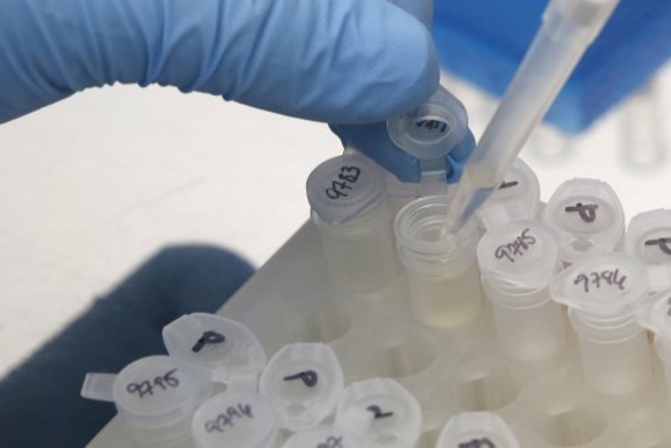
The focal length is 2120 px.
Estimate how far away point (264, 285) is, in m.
0.33
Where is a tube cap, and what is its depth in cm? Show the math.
Location: (215, 346)
Endpoints: (165, 327), (266, 364)
Size in the image = √((266 − 165)² + (364 − 327)²) = 108 px
Actual size ≈ 1.6 cm
Distance = focal length × actual size ÷ size in the image = 2120 × 1.6 ÷ 108 = 31.4 cm
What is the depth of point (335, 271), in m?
0.33
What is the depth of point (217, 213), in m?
0.39
